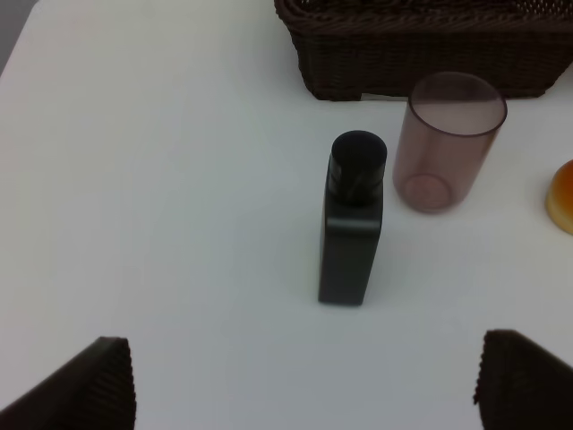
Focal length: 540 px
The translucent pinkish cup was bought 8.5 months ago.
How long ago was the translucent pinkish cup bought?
It was bought 8.5 months ago.
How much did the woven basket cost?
The photo doesn't show what the basket cost, so I can't tell.
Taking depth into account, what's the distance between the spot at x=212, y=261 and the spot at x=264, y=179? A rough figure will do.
88 mm
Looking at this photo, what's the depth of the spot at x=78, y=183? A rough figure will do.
447 mm
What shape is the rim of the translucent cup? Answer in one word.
Round
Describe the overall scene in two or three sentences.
A black bottle-like container with a round cap stands on a plain white surface, next to a translucent pinkish cup. A dark brown woven basket sits behind them, and a small orange object is partly visible at the right edge. Two dark gripper tips show at the lower left and lower right.
